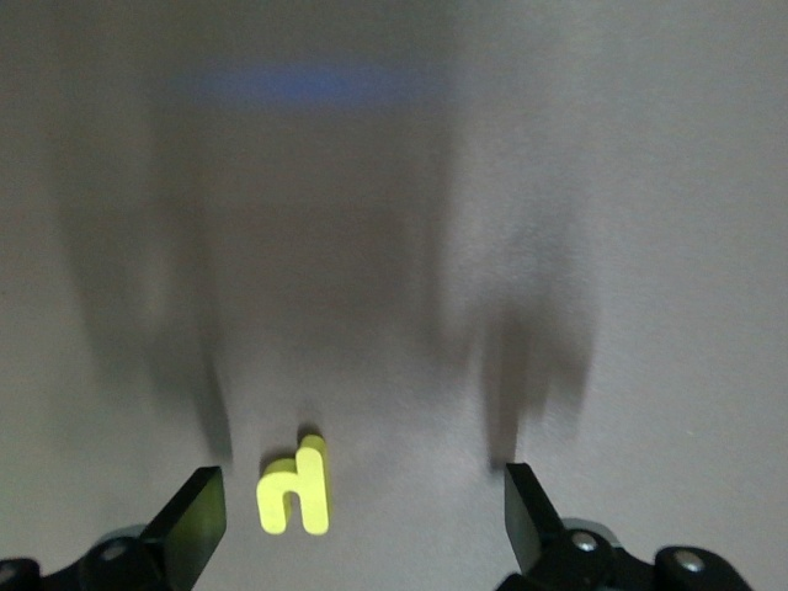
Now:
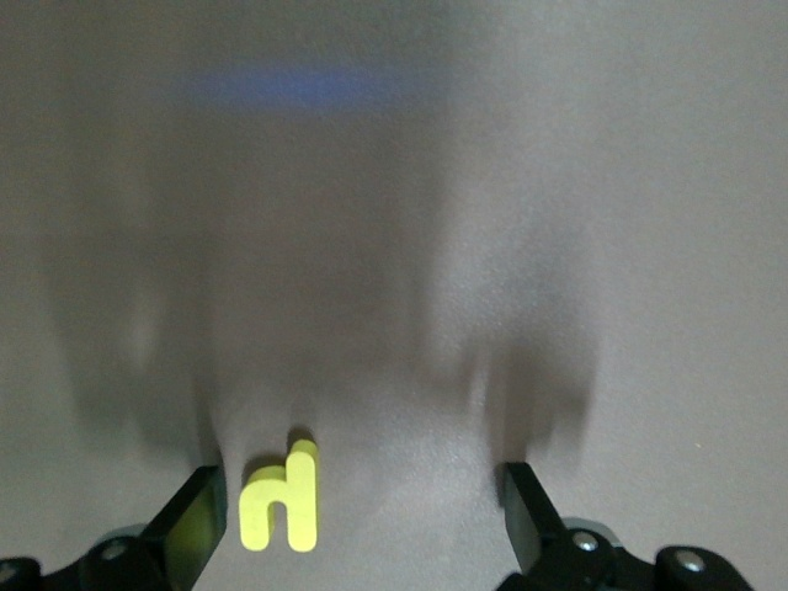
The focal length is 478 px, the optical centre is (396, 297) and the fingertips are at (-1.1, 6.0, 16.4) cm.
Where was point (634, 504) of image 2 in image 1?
[628, 490]
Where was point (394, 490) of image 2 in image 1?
[398, 478]
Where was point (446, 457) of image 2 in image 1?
[445, 448]
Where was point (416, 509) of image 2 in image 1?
[420, 495]
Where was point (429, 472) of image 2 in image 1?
[429, 462]
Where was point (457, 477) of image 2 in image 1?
[456, 466]
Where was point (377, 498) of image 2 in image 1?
[383, 485]
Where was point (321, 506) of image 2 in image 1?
[332, 494]
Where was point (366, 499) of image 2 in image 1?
[373, 486]
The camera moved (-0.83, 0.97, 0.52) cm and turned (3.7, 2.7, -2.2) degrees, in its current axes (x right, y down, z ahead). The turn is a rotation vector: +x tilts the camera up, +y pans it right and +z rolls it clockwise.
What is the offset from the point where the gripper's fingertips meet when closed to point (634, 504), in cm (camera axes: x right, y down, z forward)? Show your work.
Match in image 1: (628, 490)
Lens distortion: small
Corrected for the turn = (628, 490) rotated by (-3.7, -2.7, 2.2) degrees = (599, 531)
Disparity in x = 599 - 634 = -35 px
Pixels from centre = 599 - 396 = 203 px
Depth = (focal length × move right - pixels from centre × move ahead) / disparity = (478 × (-0.83) - 203 × 0.52) / (-35) = (-396.74 - 105.56) / (-35) = -502.3 / (-35) = 14.4 cm
Right of the camera = (x - centre x) × depth / focal length = (634 - 396) × 14.4 / 478 = 7.2 cm
Down from the camera = (y - centre y) × depth / focal length = (504 - 297) × 14.4 / 478 = 6.2 cm
Offset = (right, down, depth) - fingertips = (7.2, 6.2, 14.4) - (-1.1, 6.0, 16.4) = (8.3, 0.2, -2.0) cm
Between the fingers? no
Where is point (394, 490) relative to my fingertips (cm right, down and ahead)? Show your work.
Match in image 1: (398, 478)
Lens distortion: small
Corrected for the turn = (398, 478) rotated by (-3.7, -2.7, 2.2) degrees = (367, 514)
Disparity in x = 367 - 394 = -27 px
Pixels from centre = 367 - 396 = -29 px
Depth = (focal length × move right - pixels from centre × move ahead) / disparity = (478 × (-0.83) - (-29) × 0.52) / (-27) = (-396.74 - (-15.08)) / (-27) = -381.66 / (-27) = 14.1 cm
Right of the camera = (x - centre x) × depth / focal length = (394 - 396) × 14.1 / 478 = -0.1 cm
Down from the camera = (y - centre y) × depth / focal length = (490 - 297) × 14.1 / 478 = 5.7 cm
Offset = (right, down, depth) - fingertips = (-0.1, 5.7, 14.1) - (-1.1, 6.0, 16.4) = (1.0, -0.3, -2.3) cm
Between the fingers? yes
